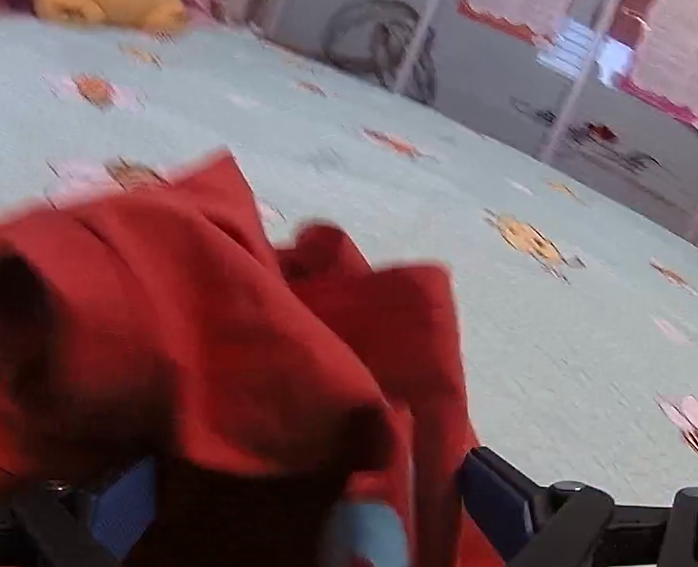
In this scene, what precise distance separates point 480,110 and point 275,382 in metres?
2.37

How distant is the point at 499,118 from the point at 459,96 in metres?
0.19

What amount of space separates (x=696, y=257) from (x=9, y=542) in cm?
140.1

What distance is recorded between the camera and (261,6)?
2.19 m

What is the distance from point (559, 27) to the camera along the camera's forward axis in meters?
2.08

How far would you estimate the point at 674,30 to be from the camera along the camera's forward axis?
188.8cm

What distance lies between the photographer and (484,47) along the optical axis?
2225 millimetres

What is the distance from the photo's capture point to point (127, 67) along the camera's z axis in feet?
2.72

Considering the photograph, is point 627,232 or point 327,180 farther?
point 627,232

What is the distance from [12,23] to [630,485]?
120.3 cm

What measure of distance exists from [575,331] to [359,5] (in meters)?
2.23

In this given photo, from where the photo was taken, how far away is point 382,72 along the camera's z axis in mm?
2411

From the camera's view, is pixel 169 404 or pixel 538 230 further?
pixel 538 230

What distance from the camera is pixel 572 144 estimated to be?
2193mm

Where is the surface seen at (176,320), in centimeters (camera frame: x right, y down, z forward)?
(-3.8, 0.8, 12.6)

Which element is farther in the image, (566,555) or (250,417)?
(250,417)

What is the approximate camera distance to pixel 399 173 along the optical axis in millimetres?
780

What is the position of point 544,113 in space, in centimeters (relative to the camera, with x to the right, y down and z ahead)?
(78.7, -68.7, 220.6)

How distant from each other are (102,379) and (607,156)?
2.36 m

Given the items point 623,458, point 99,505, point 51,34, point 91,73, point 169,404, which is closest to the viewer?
point 99,505

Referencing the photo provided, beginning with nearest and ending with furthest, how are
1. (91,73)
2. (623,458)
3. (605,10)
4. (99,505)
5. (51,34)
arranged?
1. (99,505)
2. (623,458)
3. (91,73)
4. (51,34)
5. (605,10)

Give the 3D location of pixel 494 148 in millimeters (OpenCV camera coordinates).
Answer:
(336, -313, 1310)

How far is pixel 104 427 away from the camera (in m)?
0.12
